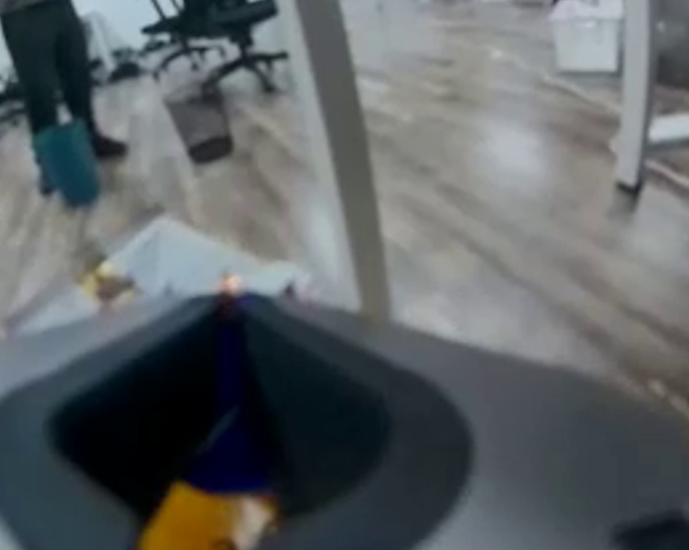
The spot at pixel (107,163) has a depth from the camera of 1.53 m.
Relative to the camera, the spot at pixel (206,14) sits at a depth of 1.84 m.
Measured point to point, the spot at pixel (392,200) and the spot at pixel (240,126) are 0.90 m apart.
